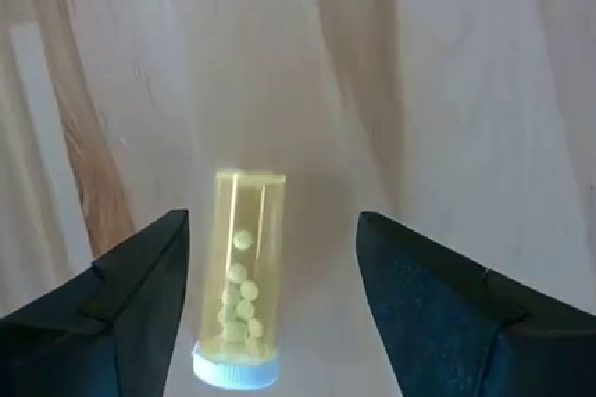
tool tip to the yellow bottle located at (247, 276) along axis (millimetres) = 25
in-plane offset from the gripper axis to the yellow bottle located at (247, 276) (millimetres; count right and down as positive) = -8, 30
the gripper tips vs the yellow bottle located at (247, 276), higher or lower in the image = higher
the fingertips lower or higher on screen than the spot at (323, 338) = higher
